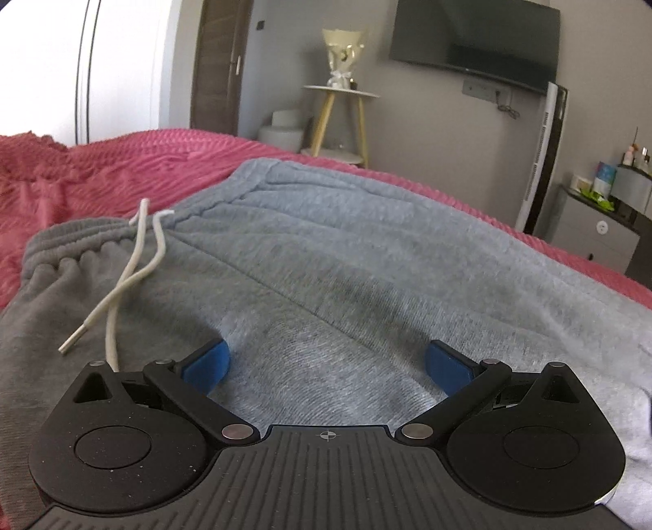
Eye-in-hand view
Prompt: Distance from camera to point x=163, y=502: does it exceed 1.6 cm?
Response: Yep

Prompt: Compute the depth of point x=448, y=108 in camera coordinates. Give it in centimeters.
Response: Approximately 143.9 cm

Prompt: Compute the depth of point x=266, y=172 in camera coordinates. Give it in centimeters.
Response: Approximately 35.0 cm

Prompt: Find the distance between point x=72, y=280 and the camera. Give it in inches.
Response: Approximately 5.9 in

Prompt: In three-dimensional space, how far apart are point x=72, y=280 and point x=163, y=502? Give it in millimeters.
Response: Approximately 180 mm

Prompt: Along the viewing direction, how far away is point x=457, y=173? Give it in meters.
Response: Approximately 1.547 m

